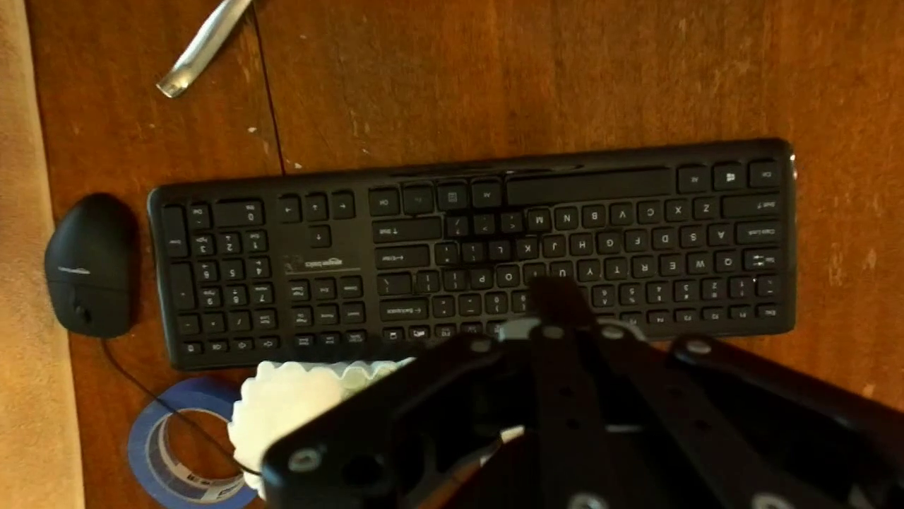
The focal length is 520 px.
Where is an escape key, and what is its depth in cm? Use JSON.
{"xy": [771, 312], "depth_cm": 36.1}
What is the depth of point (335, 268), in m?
0.369
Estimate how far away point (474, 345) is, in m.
0.119
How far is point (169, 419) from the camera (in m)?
0.414
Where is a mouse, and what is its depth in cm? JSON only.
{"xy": [92, 266], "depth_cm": 36.6}
